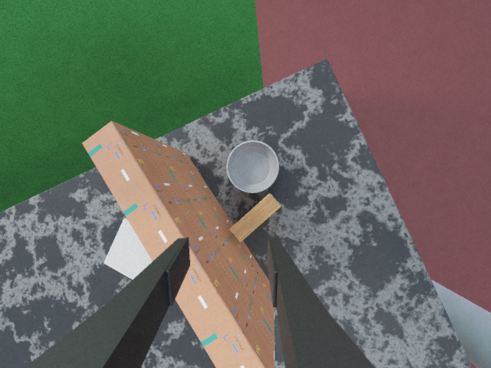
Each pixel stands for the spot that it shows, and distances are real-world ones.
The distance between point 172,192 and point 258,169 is 15 centimeters.
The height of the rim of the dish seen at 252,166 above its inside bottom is 2 centimeters.
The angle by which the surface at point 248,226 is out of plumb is 90°.
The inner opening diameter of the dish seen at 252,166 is 7 centimeters.
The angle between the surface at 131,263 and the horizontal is 0°.
